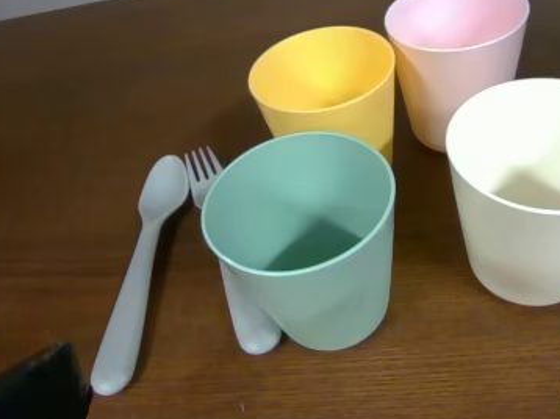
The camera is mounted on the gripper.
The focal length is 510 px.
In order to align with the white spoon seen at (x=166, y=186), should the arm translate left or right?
left

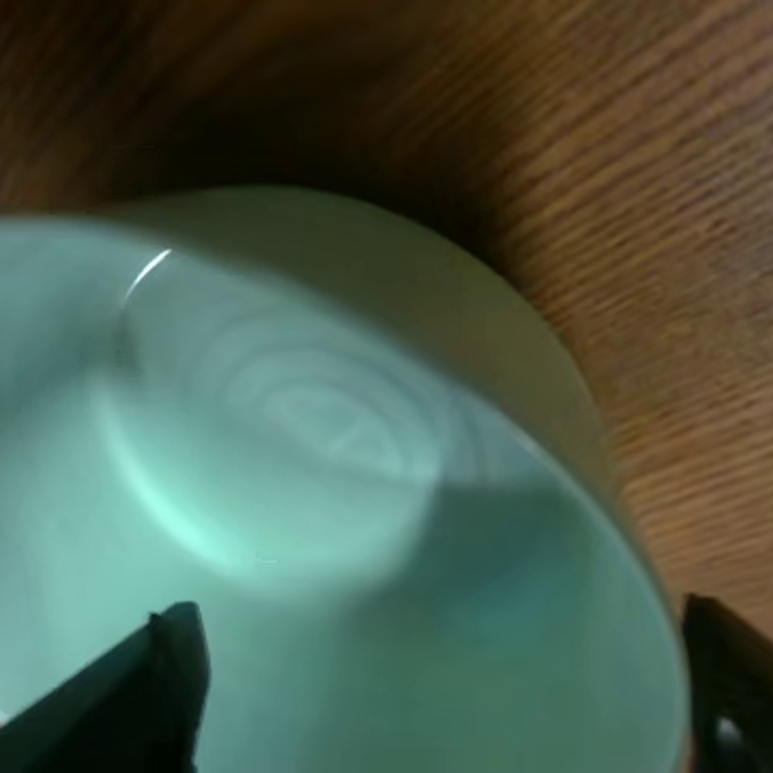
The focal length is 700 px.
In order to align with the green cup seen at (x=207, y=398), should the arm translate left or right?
left

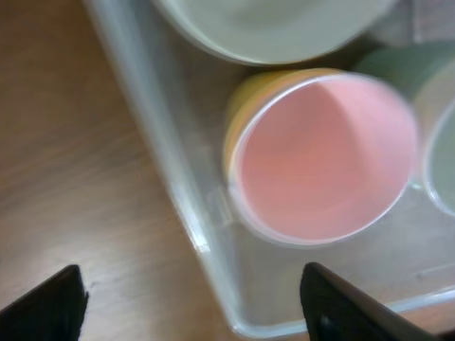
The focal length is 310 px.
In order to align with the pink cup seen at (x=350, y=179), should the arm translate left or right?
right

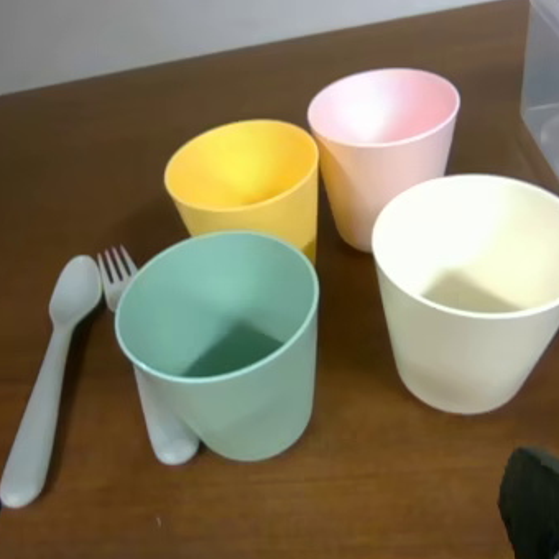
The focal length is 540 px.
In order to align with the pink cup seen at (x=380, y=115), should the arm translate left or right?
right

